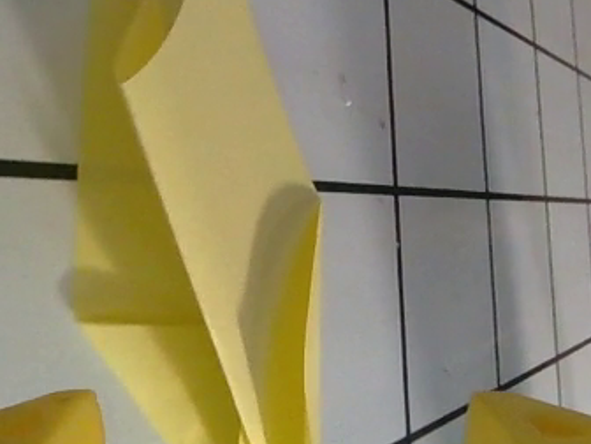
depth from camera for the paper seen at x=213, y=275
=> Approximately 7.8 inches
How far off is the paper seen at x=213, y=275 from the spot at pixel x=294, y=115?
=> Approximately 2.6 inches
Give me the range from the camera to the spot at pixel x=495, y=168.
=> Approximately 15.0 inches
